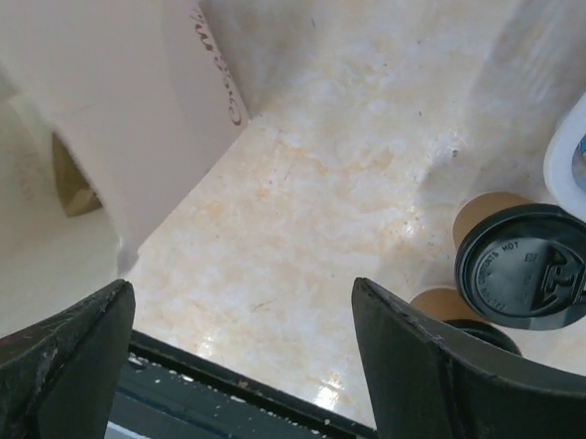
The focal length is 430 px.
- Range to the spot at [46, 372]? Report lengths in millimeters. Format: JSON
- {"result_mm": 79}
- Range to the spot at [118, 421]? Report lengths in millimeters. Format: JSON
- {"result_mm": 520}
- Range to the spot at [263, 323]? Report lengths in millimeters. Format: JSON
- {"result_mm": 450}
